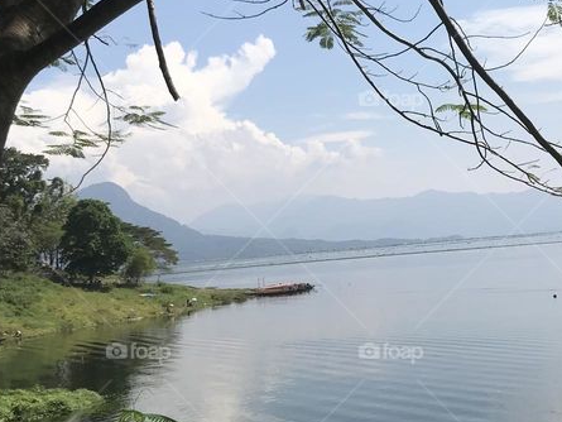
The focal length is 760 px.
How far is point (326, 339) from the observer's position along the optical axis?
3759 cm

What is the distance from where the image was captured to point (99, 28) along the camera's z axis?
197 cm

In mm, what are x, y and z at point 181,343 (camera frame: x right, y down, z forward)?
(-5031, 6797, 40344)

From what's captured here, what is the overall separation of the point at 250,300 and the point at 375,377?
42839 millimetres

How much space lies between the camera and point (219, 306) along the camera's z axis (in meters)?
63.4

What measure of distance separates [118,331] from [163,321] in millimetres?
5480

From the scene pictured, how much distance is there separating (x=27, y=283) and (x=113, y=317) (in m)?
5.74

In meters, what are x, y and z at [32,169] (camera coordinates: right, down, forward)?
(-13.86, -2.37, 44.47)

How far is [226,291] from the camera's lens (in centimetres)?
7430

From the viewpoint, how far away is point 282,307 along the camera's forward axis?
5840 centimetres

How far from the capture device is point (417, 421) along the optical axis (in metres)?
19.9

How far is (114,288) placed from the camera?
5999 centimetres

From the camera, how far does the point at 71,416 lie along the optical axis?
2303cm

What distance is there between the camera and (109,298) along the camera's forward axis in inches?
2184

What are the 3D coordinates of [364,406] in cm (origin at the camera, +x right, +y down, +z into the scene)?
(249, 570, 2227)

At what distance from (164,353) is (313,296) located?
103 feet

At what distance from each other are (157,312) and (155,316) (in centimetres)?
108
